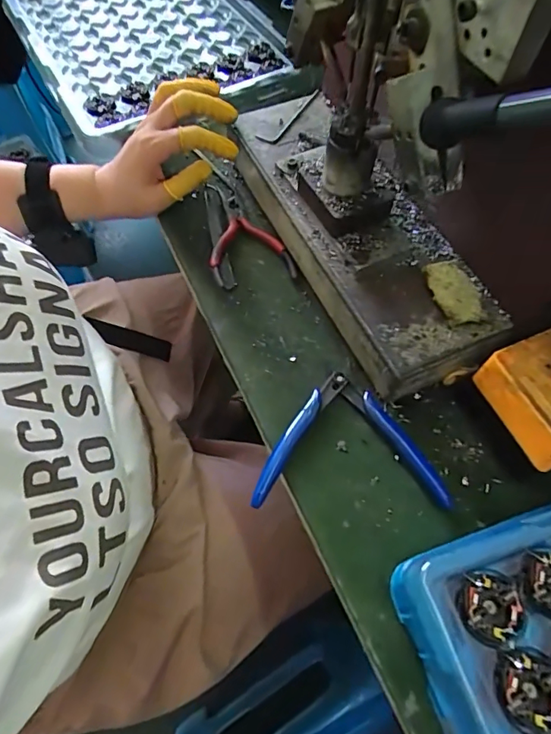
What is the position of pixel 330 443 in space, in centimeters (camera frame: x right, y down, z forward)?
(3.8, 5.3, 33.6)

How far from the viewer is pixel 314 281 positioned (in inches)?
14.86

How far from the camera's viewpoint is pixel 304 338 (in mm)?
377

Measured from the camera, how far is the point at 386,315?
327 millimetres

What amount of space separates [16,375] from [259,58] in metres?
0.485

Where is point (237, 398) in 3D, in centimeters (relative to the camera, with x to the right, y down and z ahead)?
(-8.6, 6.9, 108.4)

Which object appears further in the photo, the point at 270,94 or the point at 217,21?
the point at 217,21

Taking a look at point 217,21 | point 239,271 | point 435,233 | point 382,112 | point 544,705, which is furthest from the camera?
point 217,21

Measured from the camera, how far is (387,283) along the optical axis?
0.341 meters

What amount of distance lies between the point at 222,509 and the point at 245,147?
35.6cm

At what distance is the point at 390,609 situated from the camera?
0.290 m

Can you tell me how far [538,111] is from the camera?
0.186 meters

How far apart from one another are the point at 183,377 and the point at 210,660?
0.304 metres

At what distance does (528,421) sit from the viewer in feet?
0.949

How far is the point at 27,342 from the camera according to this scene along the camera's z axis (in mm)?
269

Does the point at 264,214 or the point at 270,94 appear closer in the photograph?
the point at 264,214

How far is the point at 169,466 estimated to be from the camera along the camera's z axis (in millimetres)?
487

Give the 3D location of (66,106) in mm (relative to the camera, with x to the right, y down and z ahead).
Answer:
(-224, -280, 491)

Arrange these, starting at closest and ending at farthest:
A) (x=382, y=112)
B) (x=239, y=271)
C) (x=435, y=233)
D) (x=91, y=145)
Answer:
(x=382, y=112) < (x=435, y=233) < (x=239, y=271) < (x=91, y=145)

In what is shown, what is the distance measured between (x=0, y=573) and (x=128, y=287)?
0.469 m

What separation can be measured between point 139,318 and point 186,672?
0.388 meters

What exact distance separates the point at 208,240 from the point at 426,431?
245mm

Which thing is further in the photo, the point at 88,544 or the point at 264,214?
the point at 264,214
